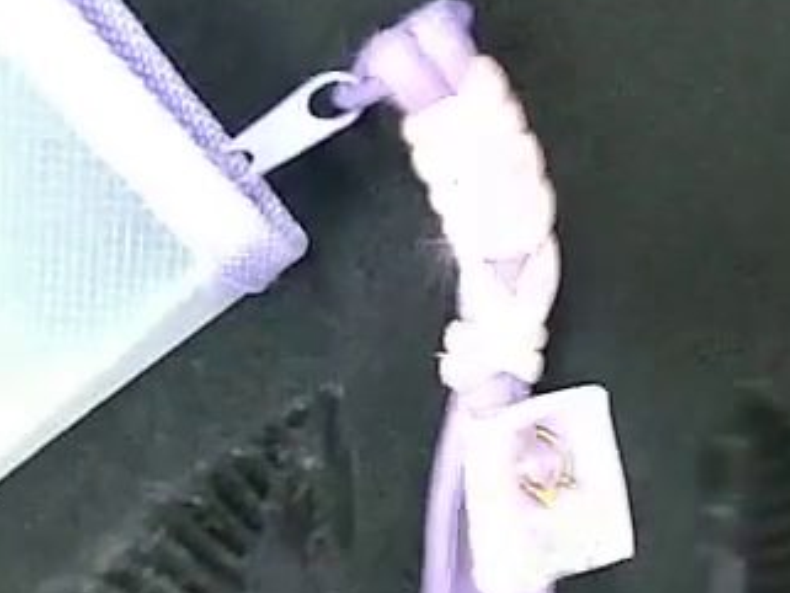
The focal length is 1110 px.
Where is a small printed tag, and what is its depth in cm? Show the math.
Position in the image: (542, 463)
Opposite edges: (525, 403), (560, 577)
Apparent size = √((560 − 525)² + (577 − 403)²) = 177 px
True size ≈ 3.1 cm
Distance = focal length × true size / apparent size = 1110 × 3.1 / 177 = 19.4 cm
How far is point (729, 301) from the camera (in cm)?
18.7
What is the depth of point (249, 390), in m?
0.184
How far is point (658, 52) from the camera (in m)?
0.178
